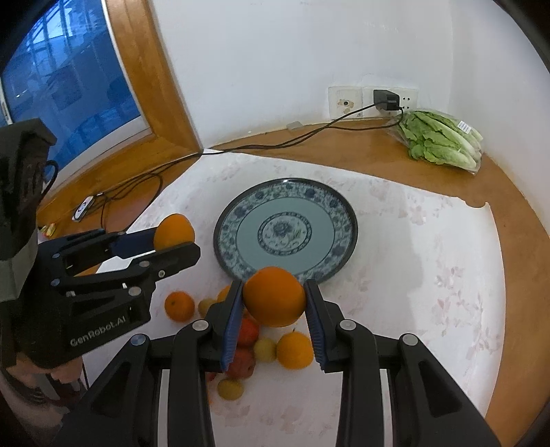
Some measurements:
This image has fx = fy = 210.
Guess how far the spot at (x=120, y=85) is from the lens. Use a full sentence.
In camera coordinates, the spot at (x=120, y=85) has a depth of 17.9 in.
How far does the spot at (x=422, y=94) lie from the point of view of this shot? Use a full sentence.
Along the camera's viewing axis, the spot at (x=422, y=94) is 15.5 in out.
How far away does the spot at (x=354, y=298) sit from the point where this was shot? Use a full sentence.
The spot at (x=354, y=298) has a depth from the camera of 7.9 in.
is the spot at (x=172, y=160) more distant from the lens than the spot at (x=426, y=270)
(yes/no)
Yes
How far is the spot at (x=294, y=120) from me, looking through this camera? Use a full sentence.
The spot at (x=294, y=120) lies at roughly 18.3 in from the camera.
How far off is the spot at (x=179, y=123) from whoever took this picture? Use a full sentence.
From where the picture was taken, the spot at (x=179, y=123) is about 16.2 in away.
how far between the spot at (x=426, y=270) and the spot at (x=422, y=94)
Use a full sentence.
A straight line from the spot at (x=426, y=270) to the spot at (x=422, y=94) would be 20.8 in long.
